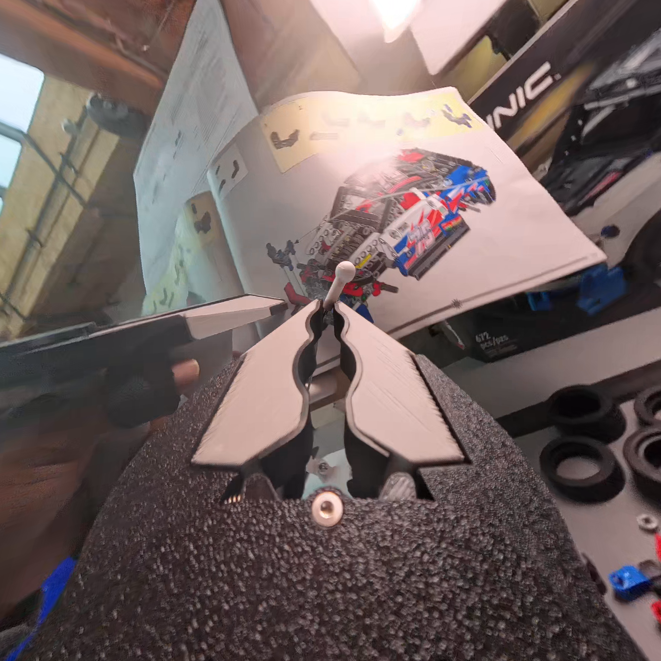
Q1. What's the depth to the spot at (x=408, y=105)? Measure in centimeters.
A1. Maybe 21.0 cm.

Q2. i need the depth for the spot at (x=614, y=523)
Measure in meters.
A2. It's roughly 0.163 m from the lens.

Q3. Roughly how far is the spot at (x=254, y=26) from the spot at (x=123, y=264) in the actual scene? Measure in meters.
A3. approx 4.053 m

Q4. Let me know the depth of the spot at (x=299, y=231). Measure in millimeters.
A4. Estimated at 187 mm.

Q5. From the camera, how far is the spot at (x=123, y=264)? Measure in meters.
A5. About 4.672 m.

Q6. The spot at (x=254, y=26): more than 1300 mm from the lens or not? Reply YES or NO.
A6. YES

